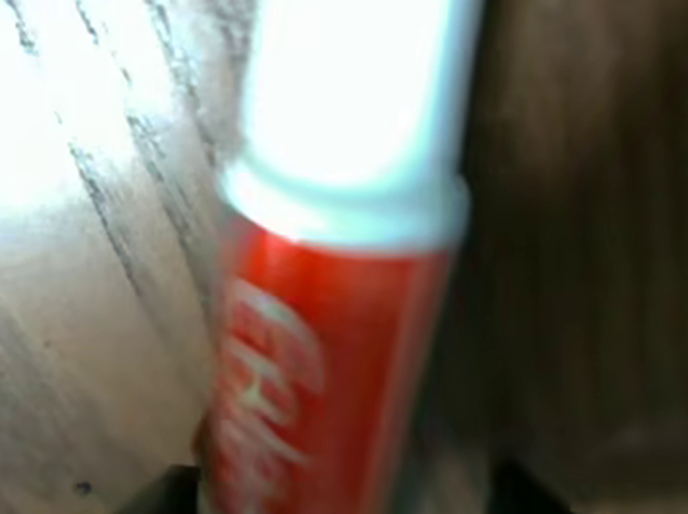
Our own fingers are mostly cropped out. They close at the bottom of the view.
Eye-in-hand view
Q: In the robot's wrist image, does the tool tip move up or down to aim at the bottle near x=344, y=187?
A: up
